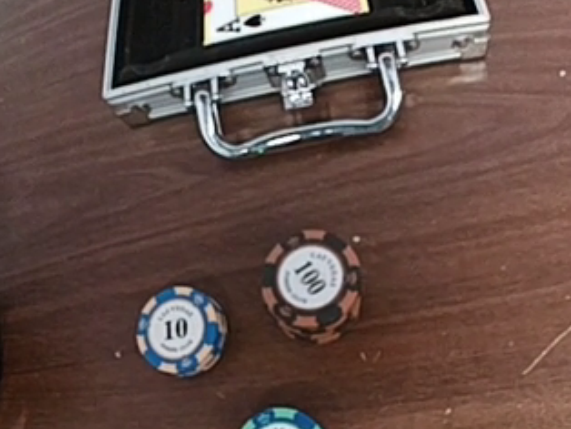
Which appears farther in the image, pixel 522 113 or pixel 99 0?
pixel 99 0

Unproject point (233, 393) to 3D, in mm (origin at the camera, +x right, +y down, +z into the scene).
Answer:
(-24, 82, 271)

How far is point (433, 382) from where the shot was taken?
0.830 feet

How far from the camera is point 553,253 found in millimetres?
263

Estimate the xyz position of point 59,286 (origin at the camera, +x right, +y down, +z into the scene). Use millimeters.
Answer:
(-123, 37, 316)

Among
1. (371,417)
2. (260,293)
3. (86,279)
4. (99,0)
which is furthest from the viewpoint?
(99,0)

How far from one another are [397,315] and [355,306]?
1.18 inches

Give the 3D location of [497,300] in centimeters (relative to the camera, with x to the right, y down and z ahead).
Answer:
(9.5, 3.8, 26.1)

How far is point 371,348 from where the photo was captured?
0.871 feet

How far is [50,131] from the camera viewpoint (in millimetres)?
362

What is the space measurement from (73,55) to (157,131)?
102mm

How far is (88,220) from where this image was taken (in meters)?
0.328

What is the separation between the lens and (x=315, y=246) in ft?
0.811

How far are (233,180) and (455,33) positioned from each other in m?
0.136

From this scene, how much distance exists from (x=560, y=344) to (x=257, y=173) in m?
0.170

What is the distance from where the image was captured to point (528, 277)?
0.261 metres

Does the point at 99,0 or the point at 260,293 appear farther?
the point at 99,0

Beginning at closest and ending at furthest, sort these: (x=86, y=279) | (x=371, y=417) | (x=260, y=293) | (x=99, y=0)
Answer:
(x=371, y=417) < (x=260, y=293) < (x=86, y=279) < (x=99, y=0)

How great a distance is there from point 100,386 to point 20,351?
0.056m

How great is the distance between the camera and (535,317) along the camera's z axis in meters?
0.254

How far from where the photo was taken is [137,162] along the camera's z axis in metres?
0.336

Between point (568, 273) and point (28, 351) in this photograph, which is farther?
point (28, 351)

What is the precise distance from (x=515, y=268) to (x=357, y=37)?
0.136 meters
